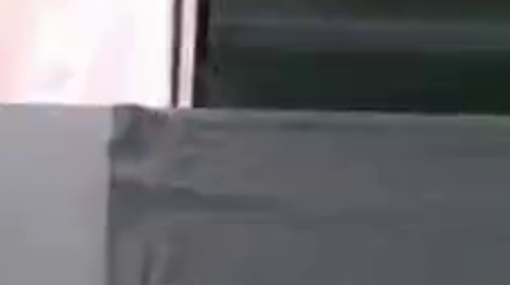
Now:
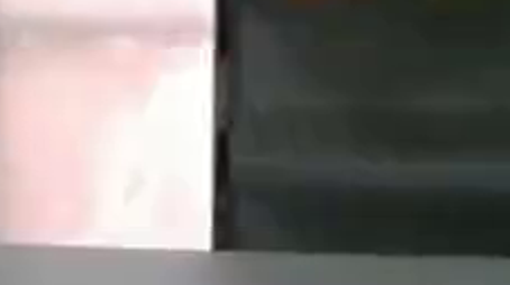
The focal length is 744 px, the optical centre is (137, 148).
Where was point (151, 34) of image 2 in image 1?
out of view
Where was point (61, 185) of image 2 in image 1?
out of view
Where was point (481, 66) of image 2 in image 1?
out of view
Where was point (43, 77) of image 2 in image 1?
out of view
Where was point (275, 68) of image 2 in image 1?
out of view
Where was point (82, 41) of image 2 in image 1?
out of view
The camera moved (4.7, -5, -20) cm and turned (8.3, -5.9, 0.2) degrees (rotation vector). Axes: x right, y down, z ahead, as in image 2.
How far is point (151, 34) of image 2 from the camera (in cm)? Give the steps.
Match in image 1: out of view, so can't triangulate
Estimated depth: about 175.2 cm
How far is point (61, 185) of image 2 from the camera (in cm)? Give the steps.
Match in image 1: out of view, so can't triangulate
Estimated depth: about 188.6 cm
